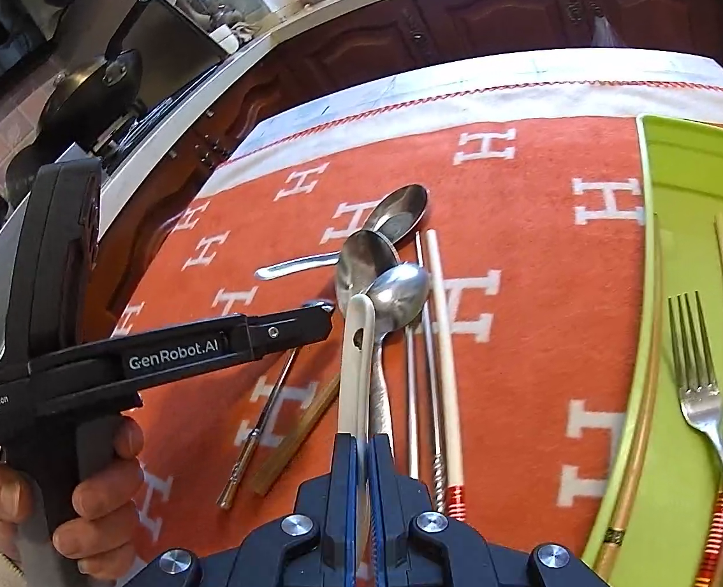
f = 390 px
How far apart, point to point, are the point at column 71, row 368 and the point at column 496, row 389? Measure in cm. 16.7
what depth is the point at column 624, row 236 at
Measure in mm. 177
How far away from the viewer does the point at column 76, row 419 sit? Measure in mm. 111
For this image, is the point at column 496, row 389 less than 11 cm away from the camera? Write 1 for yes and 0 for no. 0
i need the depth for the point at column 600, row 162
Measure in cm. 21.6
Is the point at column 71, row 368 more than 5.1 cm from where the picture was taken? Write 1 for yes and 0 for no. 1
